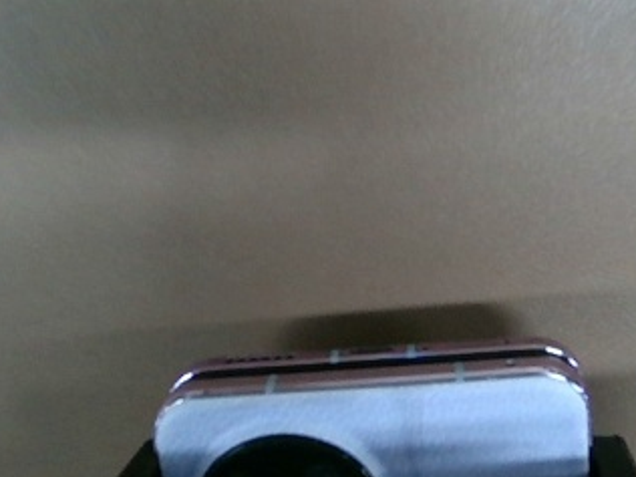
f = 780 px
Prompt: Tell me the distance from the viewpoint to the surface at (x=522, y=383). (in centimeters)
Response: About 12.5 centimeters.

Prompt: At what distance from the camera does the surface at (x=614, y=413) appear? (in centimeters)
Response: About 16.3 centimeters.

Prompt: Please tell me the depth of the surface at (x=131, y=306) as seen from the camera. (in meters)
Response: About 0.167 meters.

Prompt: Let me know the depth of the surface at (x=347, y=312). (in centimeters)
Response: About 16.2 centimeters.

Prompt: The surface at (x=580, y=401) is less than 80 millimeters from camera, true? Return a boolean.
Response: False

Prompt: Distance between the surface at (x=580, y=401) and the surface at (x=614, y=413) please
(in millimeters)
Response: About 44 millimeters.

